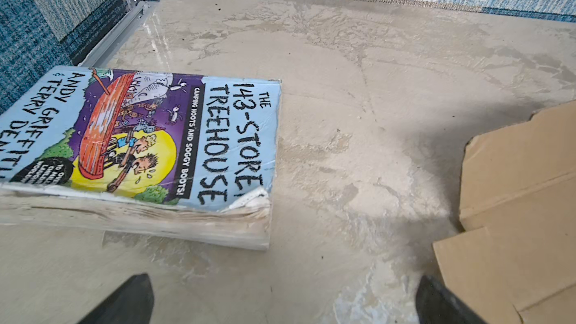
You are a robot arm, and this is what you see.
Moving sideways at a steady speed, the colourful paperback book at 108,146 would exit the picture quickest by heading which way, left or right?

Left.

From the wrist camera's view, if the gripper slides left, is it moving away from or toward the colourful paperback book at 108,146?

Toward.

